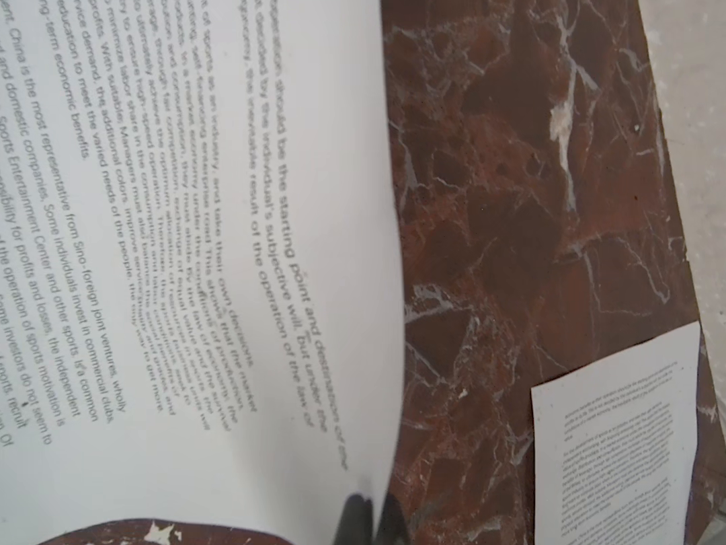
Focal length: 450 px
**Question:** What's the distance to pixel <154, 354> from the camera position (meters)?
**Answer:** 0.173 meters

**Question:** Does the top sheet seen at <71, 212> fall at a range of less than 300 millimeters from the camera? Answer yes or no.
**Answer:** Yes

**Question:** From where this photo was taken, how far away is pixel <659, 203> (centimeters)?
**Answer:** 34.4 centimeters

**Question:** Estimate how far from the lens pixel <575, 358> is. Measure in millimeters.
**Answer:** 319 millimeters

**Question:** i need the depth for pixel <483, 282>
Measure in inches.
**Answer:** 10.4 inches

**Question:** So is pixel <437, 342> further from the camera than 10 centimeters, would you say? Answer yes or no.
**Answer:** Yes

